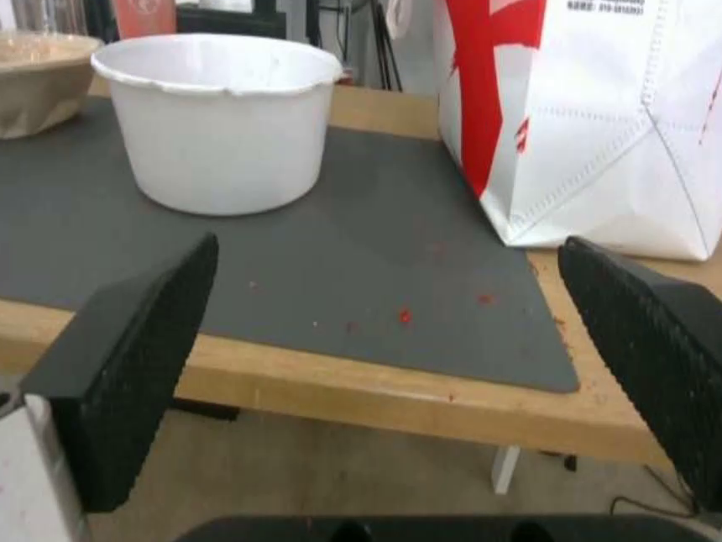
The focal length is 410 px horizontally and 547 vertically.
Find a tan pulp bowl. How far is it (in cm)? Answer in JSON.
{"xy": [13, 79], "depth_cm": 42.3}
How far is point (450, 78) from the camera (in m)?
0.410
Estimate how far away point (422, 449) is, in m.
1.229
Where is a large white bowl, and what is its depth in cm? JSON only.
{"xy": [217, 122], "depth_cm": 32.2}
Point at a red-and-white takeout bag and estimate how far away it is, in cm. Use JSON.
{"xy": [604, 89], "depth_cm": 32.4}
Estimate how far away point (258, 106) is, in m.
0.324
